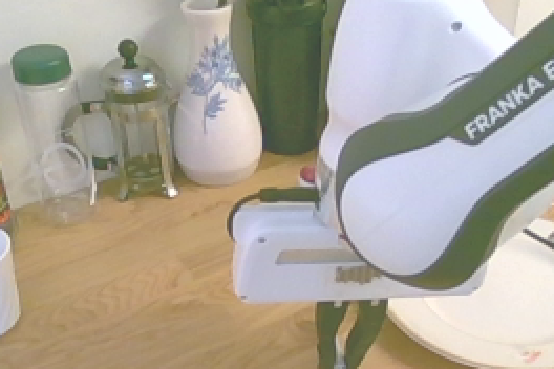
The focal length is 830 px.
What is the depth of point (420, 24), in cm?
47.9
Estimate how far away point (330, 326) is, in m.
0.67
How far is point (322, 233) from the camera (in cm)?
59.9
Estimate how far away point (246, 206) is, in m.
0.59
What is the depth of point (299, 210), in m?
0.60
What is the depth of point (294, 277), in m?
0.62
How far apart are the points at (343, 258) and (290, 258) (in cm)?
4.0
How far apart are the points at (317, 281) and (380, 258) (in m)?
0.19
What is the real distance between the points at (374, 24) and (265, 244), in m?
0.18
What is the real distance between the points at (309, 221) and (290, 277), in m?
0.05
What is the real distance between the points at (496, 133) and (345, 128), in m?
0.17
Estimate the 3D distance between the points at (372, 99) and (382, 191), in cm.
11.0
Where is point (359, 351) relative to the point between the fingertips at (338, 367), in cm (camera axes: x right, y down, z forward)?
1.6, -1.7, -2.7
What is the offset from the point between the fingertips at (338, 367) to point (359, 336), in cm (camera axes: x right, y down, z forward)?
1.5, -3.1, -3.9
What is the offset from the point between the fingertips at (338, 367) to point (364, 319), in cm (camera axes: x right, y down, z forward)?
1.7, -4.5, -5.1
